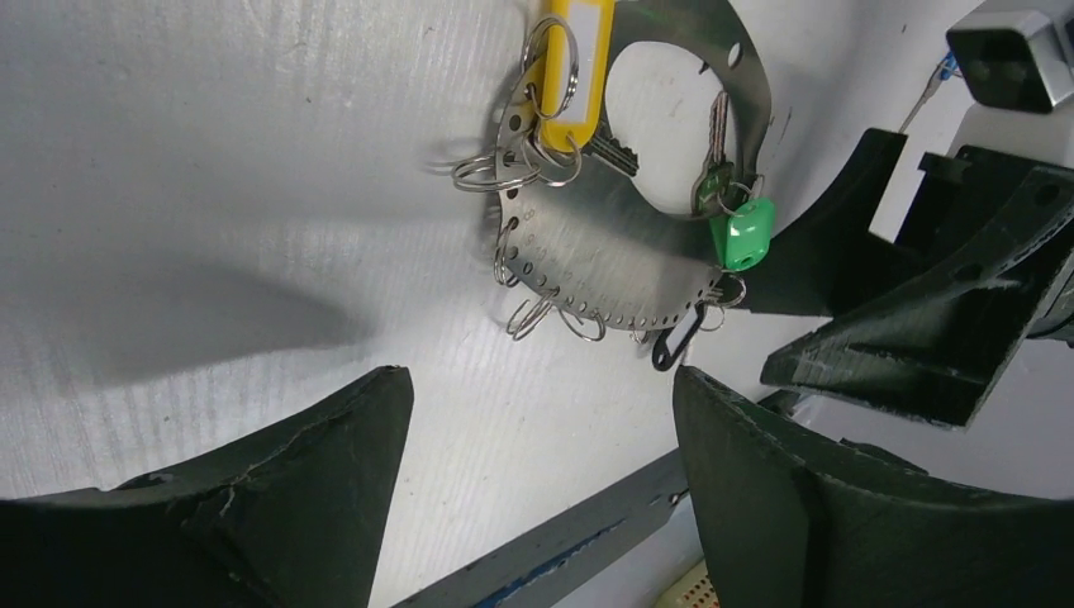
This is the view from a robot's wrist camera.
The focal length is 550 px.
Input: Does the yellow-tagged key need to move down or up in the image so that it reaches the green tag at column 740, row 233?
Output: down
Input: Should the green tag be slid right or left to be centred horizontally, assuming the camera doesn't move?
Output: left
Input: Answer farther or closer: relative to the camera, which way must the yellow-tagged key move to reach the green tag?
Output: farther
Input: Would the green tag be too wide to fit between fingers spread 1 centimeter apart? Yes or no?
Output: yes
